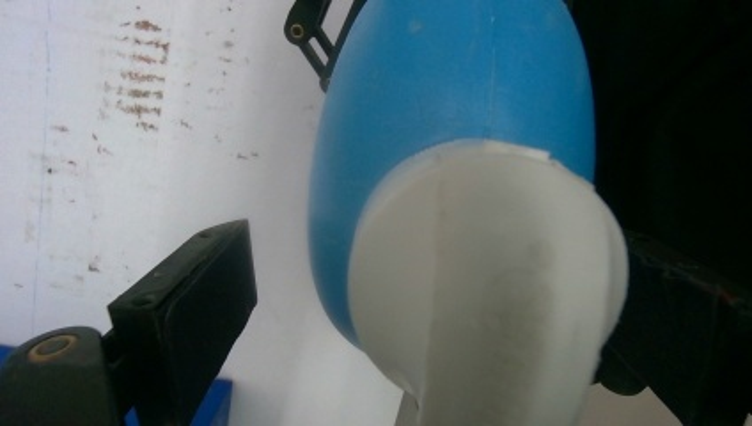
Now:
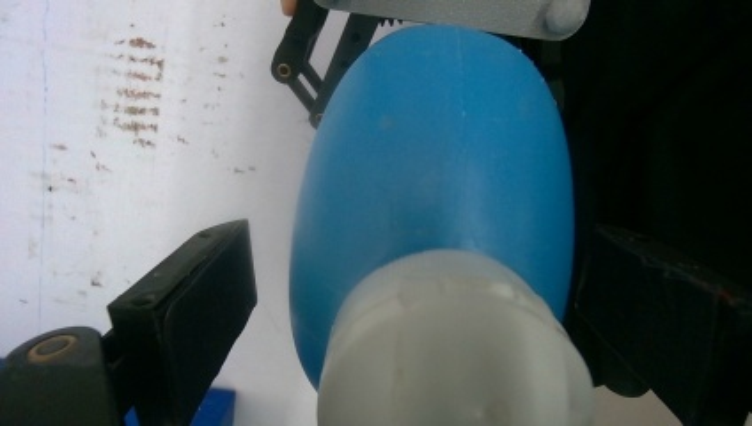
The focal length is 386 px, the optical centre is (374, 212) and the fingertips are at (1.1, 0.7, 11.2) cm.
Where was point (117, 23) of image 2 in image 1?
[123, 6]
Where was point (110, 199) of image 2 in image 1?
[111, 183]
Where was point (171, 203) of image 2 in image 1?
[172, 188]
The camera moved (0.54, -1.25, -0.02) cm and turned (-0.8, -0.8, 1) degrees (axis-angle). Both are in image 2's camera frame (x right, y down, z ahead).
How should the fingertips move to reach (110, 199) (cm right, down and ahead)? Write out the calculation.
Same point in image 1: (111, 183)
Lens distortion: small
Corrected for the turn = (111, 183) rotated by (0.8, 0.8, -1) degrees = (118, 182)
Parallax in y = 182 − 199 = -17 px
Pixels from centre = 182 − 212 = -30 px
Depth = (focal length × move down − pixels from centre × move ahead) / parallax = (386 × (-1.25) − (-30) × (-0.02)) / (-17) = (-482.5 − 0.6) / (-17) = -483.1 / (-17) = 28.4 cm
Right of the camera ≈ -19.6 cm
Down from the camera ≈ -1.0 cm
Offset = (right, down, depth) − fingertips = (-19.6, -1.0, 28.4) − (1.1, 0.7, 11.2) = (-20.7, -1.7, 17.2) cm
Is that point where the fingertips would close? no
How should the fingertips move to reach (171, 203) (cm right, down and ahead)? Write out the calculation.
Same point in image 1: (172, 188)
Lens distortion: small
Corrected for the turn = (172, 188) rotated by (0.8, 0.8, -1) degrees = (178, 186)
Parallax in y = 186 − 203 = -17 px
Pixels from centre = 186 − 212 = -26 px
Depth = (focal length × move down − pixels from centre × move ahead) / parallax = (386 × (-1.25) − (-26) × (-0.02)) / (-17) = (-482.5 − 0.52) / (-17) = -483.02 / (-17) = 28.4 cm
Right of the camera ≈ -15.1 cm
Down from the camera ≈ -0.7 cm
Offset = (right, down, depth) − fingertips = (-15.1, -0.7, 28.4) − (1.1, 0.7, 11.2) = (-16.2, -1.4, 17.2) cm
Is that point where the fingertips would close? no
